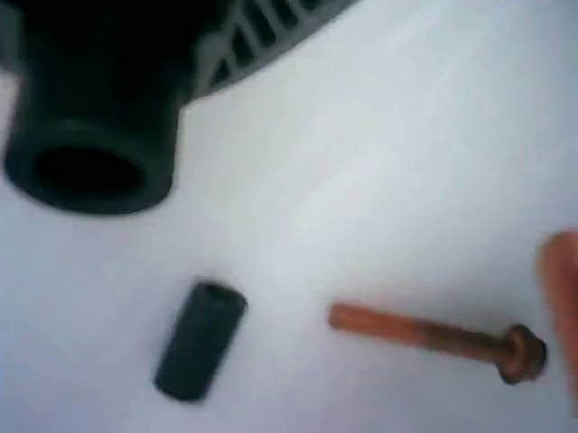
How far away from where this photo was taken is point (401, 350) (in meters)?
0.228

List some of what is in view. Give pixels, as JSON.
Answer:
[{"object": "loose black sleeve", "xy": [200, 339]}, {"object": "loose copper bolt", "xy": [433, 336]}]
